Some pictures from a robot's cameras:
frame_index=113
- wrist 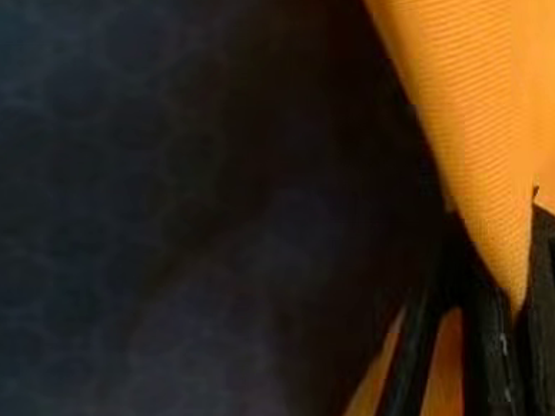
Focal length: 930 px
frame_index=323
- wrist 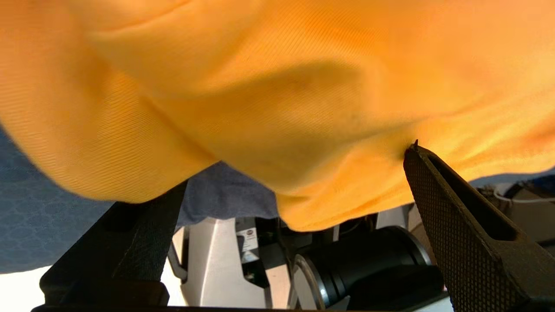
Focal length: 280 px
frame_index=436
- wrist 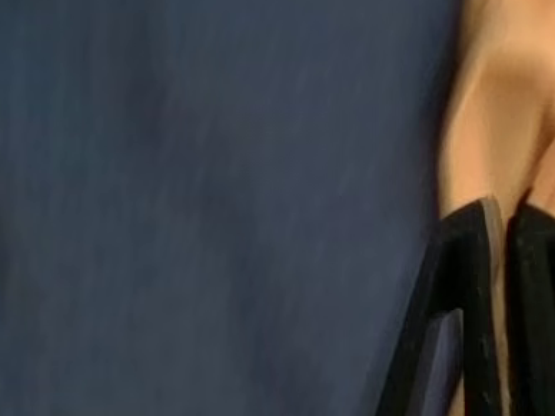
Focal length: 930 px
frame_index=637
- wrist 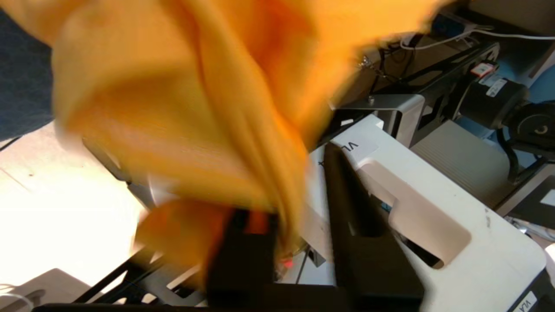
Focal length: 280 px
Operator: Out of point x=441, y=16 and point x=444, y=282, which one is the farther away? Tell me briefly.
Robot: The more distant is point x=441, y=16.
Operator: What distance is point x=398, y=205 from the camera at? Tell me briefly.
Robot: Looks like 35.0 cm.
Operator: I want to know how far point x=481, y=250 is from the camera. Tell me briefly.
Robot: It's roughly 27.3 cm from the lens.
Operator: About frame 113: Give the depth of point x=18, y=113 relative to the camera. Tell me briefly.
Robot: Its depth is about 9.7 cm.
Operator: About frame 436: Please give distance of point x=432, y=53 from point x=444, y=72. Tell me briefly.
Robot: My estimate is 0.5 cm.
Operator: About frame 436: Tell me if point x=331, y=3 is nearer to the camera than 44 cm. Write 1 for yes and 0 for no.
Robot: 1
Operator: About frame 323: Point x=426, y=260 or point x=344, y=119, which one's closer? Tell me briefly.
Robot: Point x=344, y=119 sits closer.
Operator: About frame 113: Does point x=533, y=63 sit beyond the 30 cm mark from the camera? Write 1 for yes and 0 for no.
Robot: 0
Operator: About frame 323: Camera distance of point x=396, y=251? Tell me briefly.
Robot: Roughly 39.0 cm from the viewpoint.
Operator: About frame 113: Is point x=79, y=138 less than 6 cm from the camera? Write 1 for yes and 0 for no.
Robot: 0
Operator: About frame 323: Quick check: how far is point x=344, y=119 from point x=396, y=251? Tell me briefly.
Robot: roughly 36.6 cm
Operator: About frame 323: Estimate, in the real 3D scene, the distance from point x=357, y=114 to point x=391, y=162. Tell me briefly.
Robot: Approximately 4.8 cm.
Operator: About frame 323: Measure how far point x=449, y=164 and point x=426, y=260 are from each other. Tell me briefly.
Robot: I get 29.8 cm.
